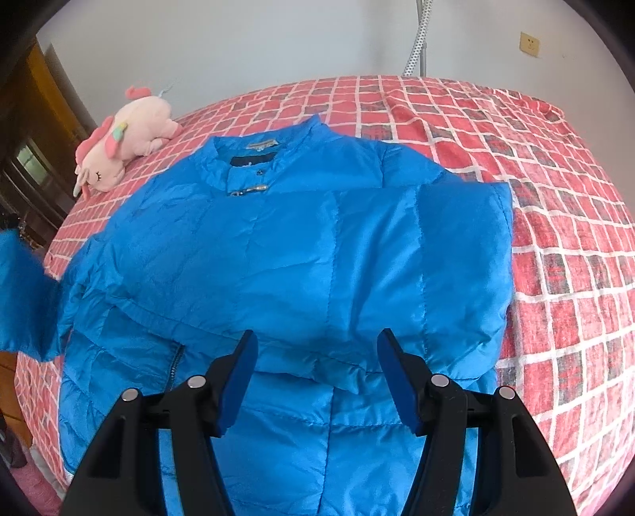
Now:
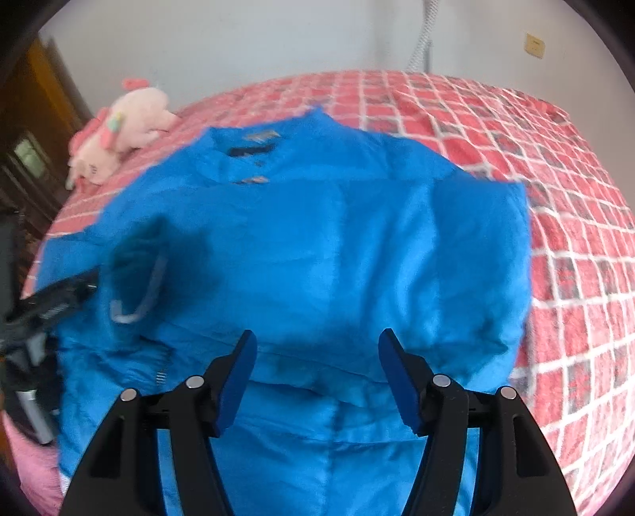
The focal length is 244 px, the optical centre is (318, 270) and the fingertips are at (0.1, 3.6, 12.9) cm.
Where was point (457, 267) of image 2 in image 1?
[444, 265]
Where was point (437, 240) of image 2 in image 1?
[423, 241]
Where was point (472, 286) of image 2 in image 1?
[457, 281]
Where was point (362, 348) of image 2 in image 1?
[356, 340]
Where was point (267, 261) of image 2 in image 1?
[270, 265]
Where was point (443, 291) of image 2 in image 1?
[429, 287]
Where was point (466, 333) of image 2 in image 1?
[450, 324]
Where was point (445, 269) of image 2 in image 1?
[432, 267]
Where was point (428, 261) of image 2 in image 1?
[415, 260]
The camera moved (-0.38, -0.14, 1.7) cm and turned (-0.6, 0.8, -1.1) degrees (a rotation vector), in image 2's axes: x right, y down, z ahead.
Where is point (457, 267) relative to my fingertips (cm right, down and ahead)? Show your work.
Same point in image 1: (444, 265)
Lens distortion: too large to triangulate
Estimated depth ≈ 12.5 cm
Right of the camera ≈ 8.1 cm
Down from the camera ≈ -0.2 cm
From the fingertips = (right, down, depth) − fingertips = (8.1, -0.2, 12.5) − (0.1, 3.6, 12.9) = (8.0, -3.8, -0.4) cm
Between the fingers? no
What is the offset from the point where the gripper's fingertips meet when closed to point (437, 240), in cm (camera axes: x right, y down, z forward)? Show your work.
Same point in image 1: (423, 241)
Lens distortion: too large to triangulate
Estimated depth ≈ 13.7 cm
Right of the camera ≈ 7.4 cm
Down from the camera ≈ -1.8 cm
From the fingertips = (right, down, depth) − fingertips = (7.4, -1.8, 13.7) − (0.1, 3.6, 12.9) = (7.3, -5.4, 0.8) cm
Between the fingers? no
